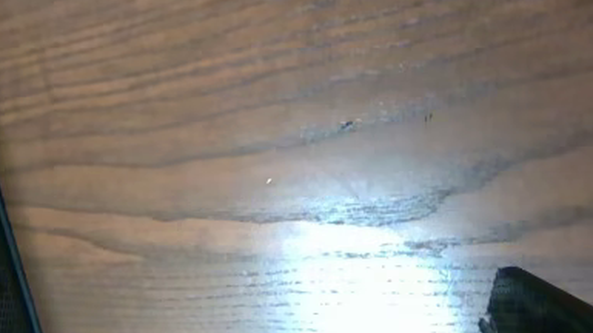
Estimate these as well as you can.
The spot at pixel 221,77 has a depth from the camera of 7.8 in.
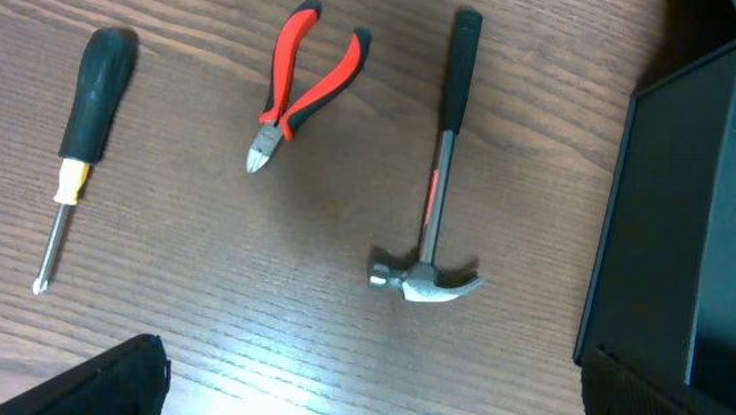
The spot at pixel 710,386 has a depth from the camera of 10.4 in.
